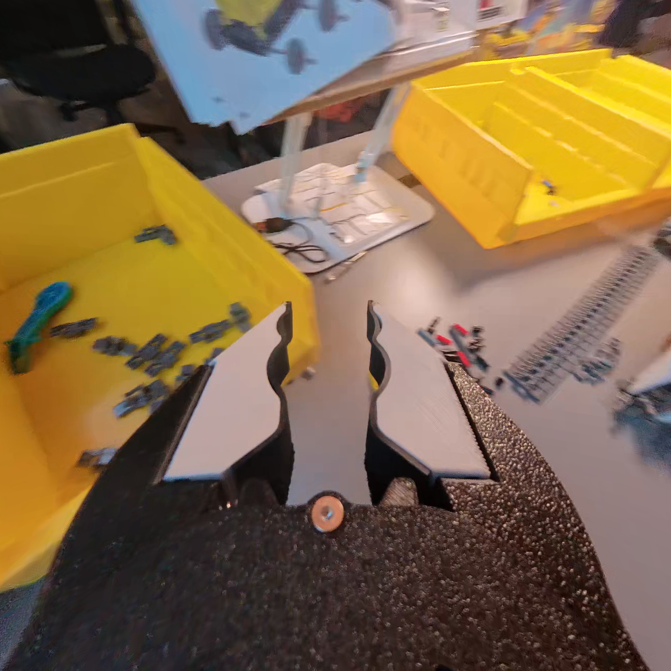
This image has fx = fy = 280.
Which lies at the greater depth: point <572, 13> or the small coloured pins at <457, 341>? point <572, 13>
How far back from the lens is the grey track strip at <595, 319>? 302 millimeters
Report the depth value at point <541, 566>. 49 millimeters
For point <362, 641> and point <467, 128>, which is farther from the camera? point <467, 128>
Out of point <314, 382> and point <602, 280>, which is closer in? point <314, 382>
How far back from the worktop at <417, 276> is point <577, 169> along the optical axis? 69 millimeters
